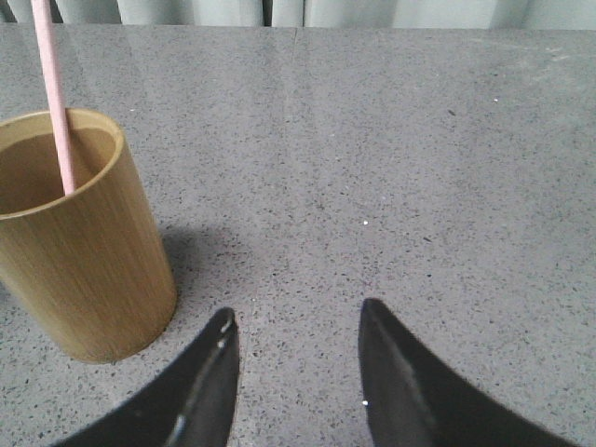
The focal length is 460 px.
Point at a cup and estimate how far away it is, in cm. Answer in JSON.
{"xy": [84, 261], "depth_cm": 21.5}
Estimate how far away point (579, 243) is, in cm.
33.6
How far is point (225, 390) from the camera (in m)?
0.09
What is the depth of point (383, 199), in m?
0.37
